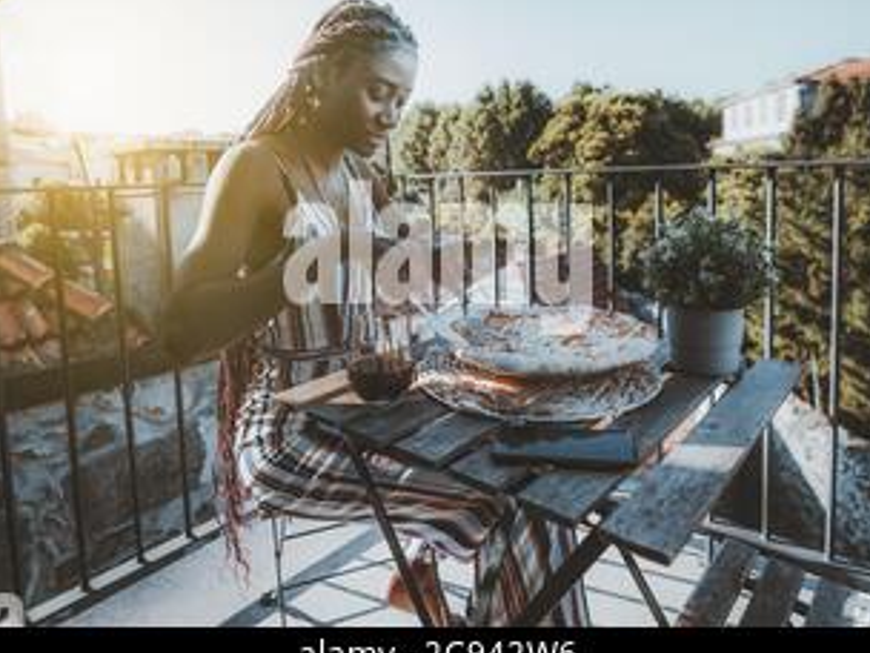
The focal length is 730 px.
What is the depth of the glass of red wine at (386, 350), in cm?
140.2
